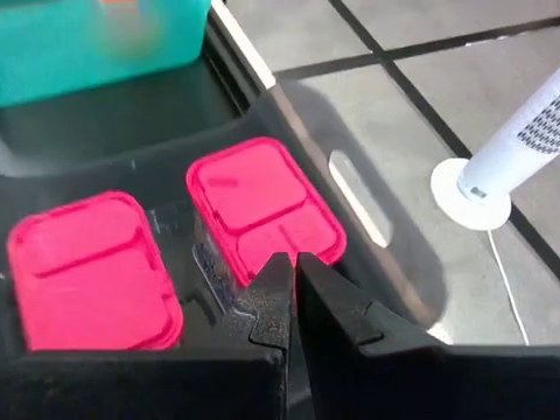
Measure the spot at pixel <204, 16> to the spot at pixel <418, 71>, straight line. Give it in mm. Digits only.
1635

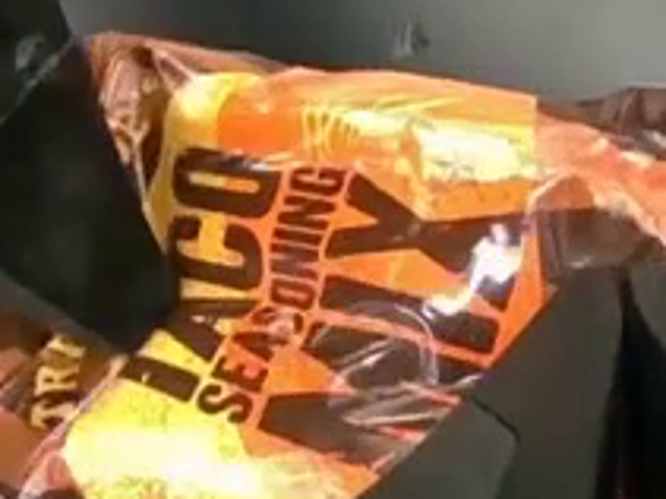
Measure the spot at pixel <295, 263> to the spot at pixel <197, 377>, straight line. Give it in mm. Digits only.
17

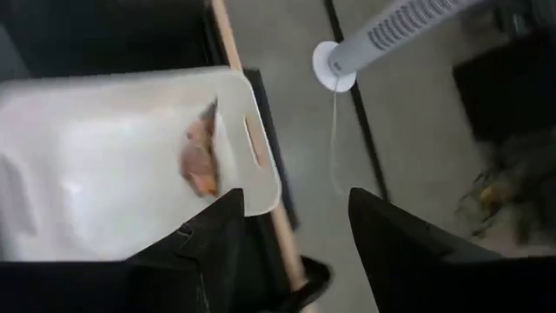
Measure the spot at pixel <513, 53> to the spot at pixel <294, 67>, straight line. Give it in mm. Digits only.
1484

